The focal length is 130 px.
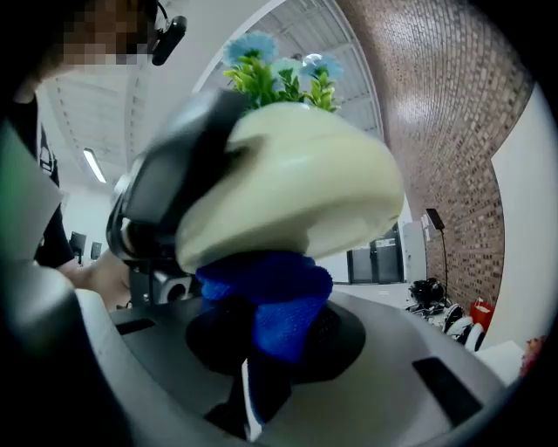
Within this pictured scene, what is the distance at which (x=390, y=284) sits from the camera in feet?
10.95

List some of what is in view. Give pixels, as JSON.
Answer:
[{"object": "blue cloth", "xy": [272, 300]}]

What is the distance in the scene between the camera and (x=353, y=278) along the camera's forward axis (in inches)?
163.79

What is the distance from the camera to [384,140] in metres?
3.75

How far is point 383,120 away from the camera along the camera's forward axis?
3027mm

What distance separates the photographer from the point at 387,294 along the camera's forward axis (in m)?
2.54

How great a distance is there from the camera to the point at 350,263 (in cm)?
433.2
